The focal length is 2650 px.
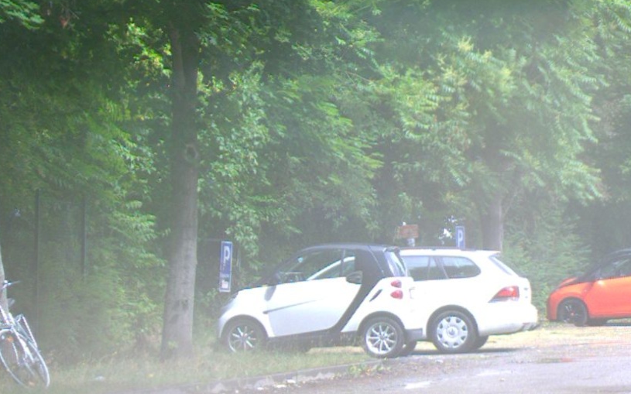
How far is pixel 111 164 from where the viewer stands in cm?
3677

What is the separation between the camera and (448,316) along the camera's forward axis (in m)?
37.2

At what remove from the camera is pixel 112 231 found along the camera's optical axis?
3470 centimetres

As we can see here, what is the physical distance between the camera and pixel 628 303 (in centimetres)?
5175

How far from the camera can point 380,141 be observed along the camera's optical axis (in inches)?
1613

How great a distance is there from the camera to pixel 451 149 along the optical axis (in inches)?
1752

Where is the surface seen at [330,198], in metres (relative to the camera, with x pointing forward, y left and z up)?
(43.33, -0.24, -0.02)

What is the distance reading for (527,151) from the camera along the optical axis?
47.7 metres

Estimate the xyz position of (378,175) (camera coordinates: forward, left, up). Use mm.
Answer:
(43959, -1054, 356)

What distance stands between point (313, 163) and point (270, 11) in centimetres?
1742

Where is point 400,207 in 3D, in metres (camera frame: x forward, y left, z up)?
(46.08, -1.47, -0.18)

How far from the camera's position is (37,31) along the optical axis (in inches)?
996

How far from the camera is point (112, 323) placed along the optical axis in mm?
33969
